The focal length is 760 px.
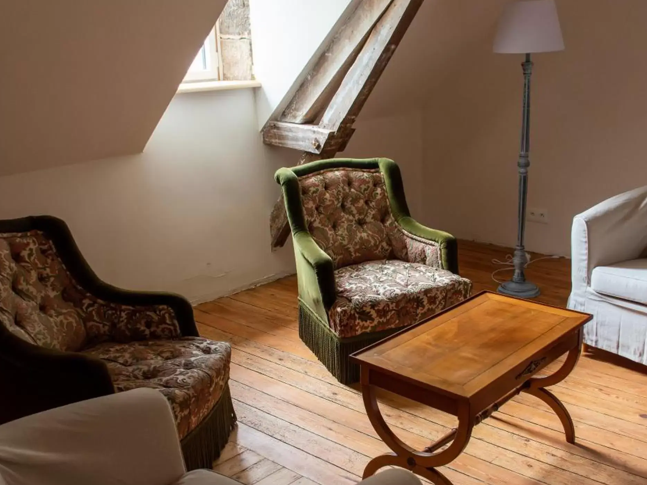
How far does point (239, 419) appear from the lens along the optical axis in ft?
10.0

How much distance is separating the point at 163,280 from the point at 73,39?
1610 millimetres

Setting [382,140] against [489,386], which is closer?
[489,386]

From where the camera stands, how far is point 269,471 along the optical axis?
2.65m

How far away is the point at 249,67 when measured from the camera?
4366 millimetres

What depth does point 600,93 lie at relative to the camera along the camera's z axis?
4.60m

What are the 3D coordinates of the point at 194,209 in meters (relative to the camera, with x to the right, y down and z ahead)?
(-0.71, -0.18, 4.26)

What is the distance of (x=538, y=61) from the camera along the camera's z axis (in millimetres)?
4830

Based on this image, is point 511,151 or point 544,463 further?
point 511,151

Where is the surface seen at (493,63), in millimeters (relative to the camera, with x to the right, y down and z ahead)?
(1129, -1182, 5030)

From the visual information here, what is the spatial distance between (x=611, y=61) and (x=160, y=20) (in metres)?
2.78

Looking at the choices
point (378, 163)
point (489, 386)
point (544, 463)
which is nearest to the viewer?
point (489, 386)

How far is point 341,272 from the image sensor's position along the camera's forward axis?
358 centimetres

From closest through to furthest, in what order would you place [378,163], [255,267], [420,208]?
[378,163] < [255,267] < [420,208]

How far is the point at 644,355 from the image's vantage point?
128 inches

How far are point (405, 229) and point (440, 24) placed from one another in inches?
51.7

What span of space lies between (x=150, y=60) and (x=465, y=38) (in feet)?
7.36

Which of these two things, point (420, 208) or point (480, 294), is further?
point (420, 208)

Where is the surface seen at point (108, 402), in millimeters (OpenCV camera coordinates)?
(-503, 377, 1804)

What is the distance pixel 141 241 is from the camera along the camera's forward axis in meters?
4.06

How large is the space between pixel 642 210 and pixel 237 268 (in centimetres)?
228

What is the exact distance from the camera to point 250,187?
177 inches

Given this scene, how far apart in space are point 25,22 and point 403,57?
7.55ft
